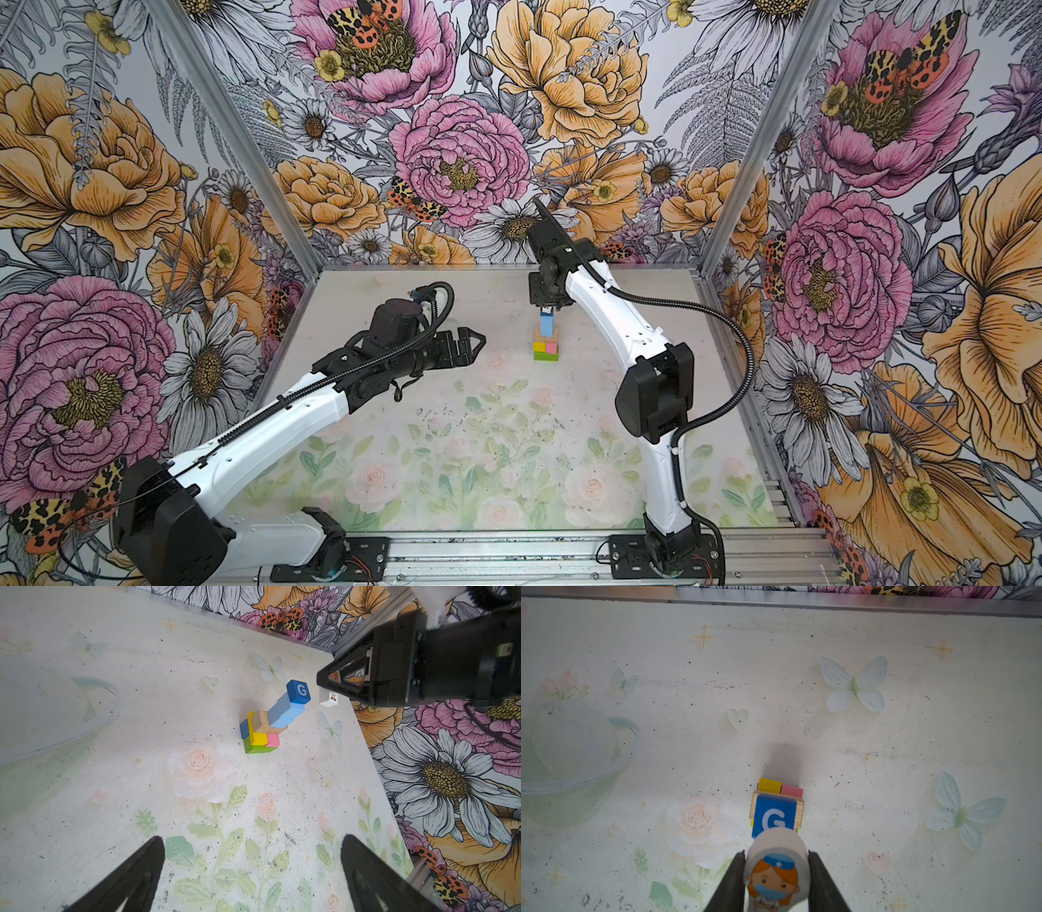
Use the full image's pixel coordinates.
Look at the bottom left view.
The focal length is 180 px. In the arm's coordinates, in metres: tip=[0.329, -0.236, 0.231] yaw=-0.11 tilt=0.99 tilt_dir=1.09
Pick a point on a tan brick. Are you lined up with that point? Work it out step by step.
Tan brick: at (262, 722)
Spot straight below the gripper: (180, 839)
Error right in the image ~ 0.096 m
Error up in the image ~ 0.170 m
Image right, in the arm's axes = (cos(yaw), sin(yaw)) = (cos(-0.11), sin(-0.11)) = (0.994, -0.110)
Image up, in the arm's axes = (-sin(yaw), cos(yaw)) = (0.110, 0.994)
Move = error right * image right + error up * image up = 0.096 * (0.994, -0.110) + 0.170 * (0.110, 0.994) = (0.114, 0.158) m
New position = tip + move = (0.329, -0.236) + (0.114, 0.158) = (0.443, -0.078) m
Length of the move = sqrt(0.114**2 + 0.158**2) = 0.195 m
Lined up (within 0.02 m)? 0.195 >= 0.02, so no
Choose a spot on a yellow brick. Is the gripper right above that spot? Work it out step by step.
Yellow brick: at (258, 739)
Spot straight below the gripper: (180, 839)
Error right in the image ~ 0.106 m
Error up in the image ~ 0.156 m
Image right, in the arm's axes = (cos(yaw), sin(yaw)) = (cos(-0.11), sin(-0.11)) = (0.994, -0.110)
Image up, in the arm's axes = (-sin(yaw), cos(yaw)) = (0.110, 0.994)
Move = error right * image right + error up * image up = 0.106 * (0.994, -0.110) + 0.156 * (0.110, 0.994) = (0.123, 0.143) m
New position = tip + move = (0.329, -0.236) + (0.123, 0.143) = (0.452, -0.093) m
Length of the move = sqrt(0.123**2 + 0.143**2) = 0.189 m
Lined up (within 0.02 m)? 0.189 >= 0.02, so no
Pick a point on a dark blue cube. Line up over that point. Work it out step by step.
Dark blue cube: at (298, 691)
Spot straight below the gripper: (180, 839)
Error right in the image ~ 0.113 m
Error up in the image ~ 0.183 m
Image right, in the arm's axes = (cos(yaw), sin(yaw)) = (cos(-0.11), sin(-0.11)) = (0.994, -0.110)
Image up, in the arm's axes = (-sin(yaw), cos(yaw)) = (0.110, 0.994)
Move = error right * image right + error up * image up = 0.113 * (0.994, -0.110) + 0.183 * (0.110, 0.994) = (0.132, 0.169) m
New position = tip + move = (0.329, -0.236) + (0.132, 0.169) = (0.461, -0.067) m
Length of the move = sqrt(0.132**2 + 0.169**2) = 0.214 m
Lined up to begin with (within 0.02 m)? 0.214 >= 0.02, so no
